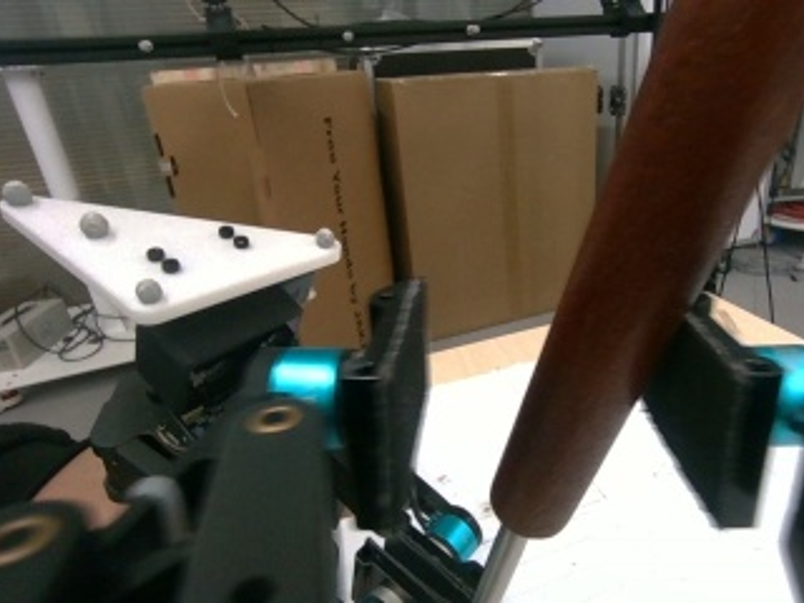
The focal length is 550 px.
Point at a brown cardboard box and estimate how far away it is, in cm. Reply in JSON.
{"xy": [491, 131], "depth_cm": 185.6}
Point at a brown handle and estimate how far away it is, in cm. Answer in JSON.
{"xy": [742, 48], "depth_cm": 5.6}
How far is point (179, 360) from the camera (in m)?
0.148
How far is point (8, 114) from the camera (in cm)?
206.6
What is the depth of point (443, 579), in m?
0.149
